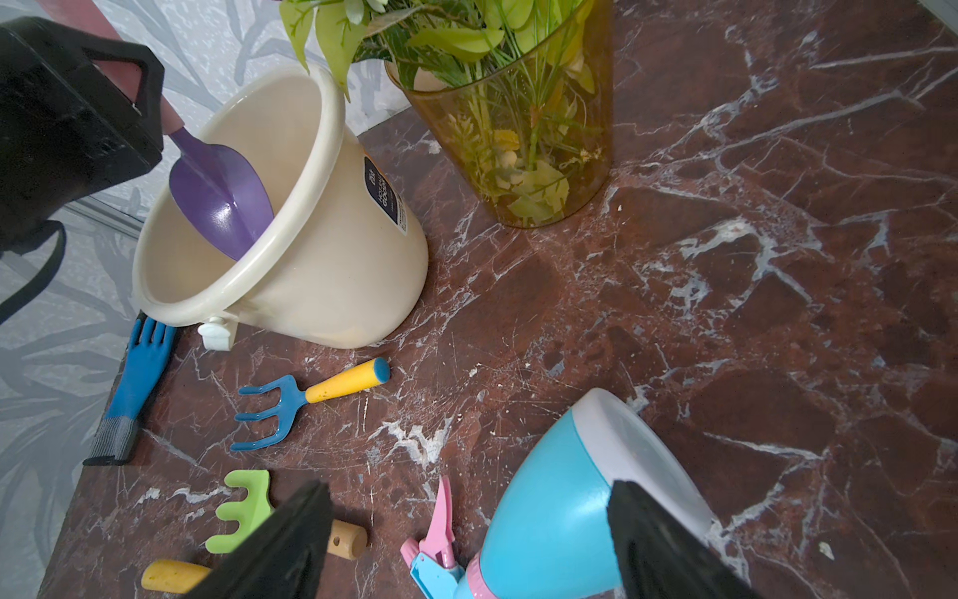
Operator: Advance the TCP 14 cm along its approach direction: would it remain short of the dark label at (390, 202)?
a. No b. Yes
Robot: b
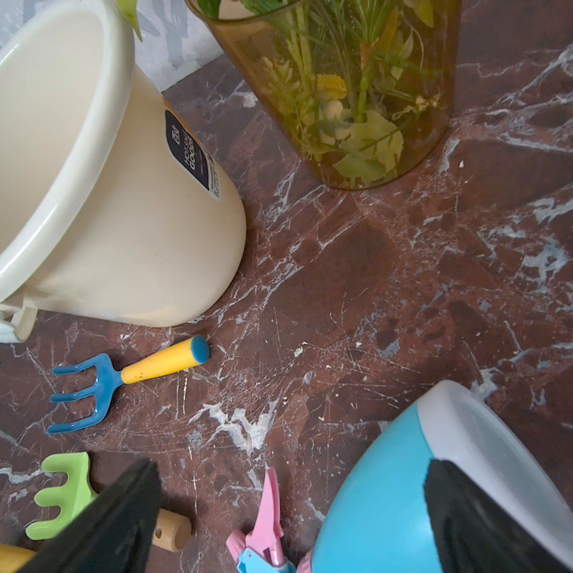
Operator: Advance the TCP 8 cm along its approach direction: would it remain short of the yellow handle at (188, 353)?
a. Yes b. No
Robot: a
